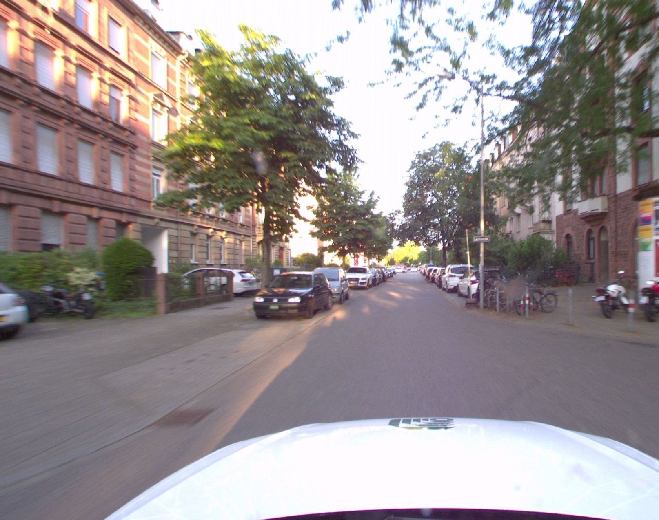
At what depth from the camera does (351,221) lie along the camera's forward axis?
103 feet

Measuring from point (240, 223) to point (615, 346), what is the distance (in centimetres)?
3463

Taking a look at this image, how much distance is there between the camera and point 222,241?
114 feet

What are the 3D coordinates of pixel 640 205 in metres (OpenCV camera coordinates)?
(10.38, -1.84, 11.38)

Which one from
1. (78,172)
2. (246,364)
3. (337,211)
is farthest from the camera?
(337,211)

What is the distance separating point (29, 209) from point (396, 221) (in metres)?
29.4

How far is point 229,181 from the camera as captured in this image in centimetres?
1304

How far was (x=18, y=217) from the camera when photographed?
1838 centimetres

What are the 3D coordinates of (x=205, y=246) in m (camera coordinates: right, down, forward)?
(-8.58, -0.95, 31.57)

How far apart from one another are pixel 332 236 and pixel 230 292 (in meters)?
13.9

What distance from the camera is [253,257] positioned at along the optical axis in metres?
40.4

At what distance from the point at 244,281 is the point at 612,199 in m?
20.8

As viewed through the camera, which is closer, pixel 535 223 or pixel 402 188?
pixel 535 223

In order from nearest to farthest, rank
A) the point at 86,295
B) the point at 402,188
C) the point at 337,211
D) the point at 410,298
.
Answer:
the point at 86,295 < the point at 410,298 < the point at 337,211 < the point at 402,188

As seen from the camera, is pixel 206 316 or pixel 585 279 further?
pixel 585 279

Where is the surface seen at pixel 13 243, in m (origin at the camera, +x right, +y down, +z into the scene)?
(-11.73, -0.58, 18.34)

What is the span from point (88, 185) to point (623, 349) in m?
23.0

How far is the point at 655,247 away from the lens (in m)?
10.8

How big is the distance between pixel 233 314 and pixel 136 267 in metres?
4.13

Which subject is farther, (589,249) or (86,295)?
(589,249)

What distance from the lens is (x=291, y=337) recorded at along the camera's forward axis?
9.59m

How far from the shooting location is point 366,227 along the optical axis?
29848 mm

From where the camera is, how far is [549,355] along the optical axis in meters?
6.18
